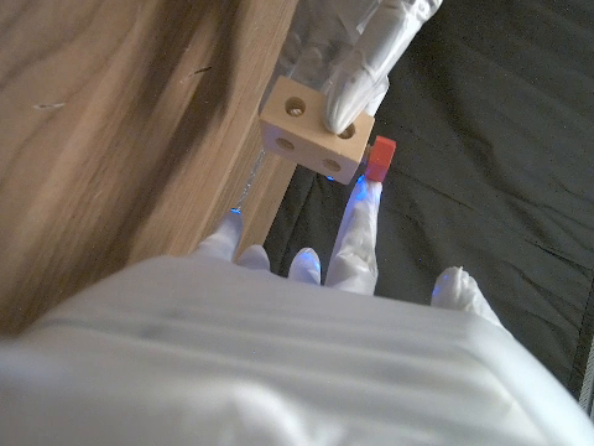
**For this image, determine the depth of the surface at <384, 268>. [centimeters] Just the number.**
63.6

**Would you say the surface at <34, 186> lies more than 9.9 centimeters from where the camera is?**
yes

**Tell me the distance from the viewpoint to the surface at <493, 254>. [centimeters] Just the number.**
63.5

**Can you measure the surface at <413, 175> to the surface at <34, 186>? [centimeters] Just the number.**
68.3

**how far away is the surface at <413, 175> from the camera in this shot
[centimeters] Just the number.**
67.2

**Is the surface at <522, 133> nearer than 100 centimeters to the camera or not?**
yes

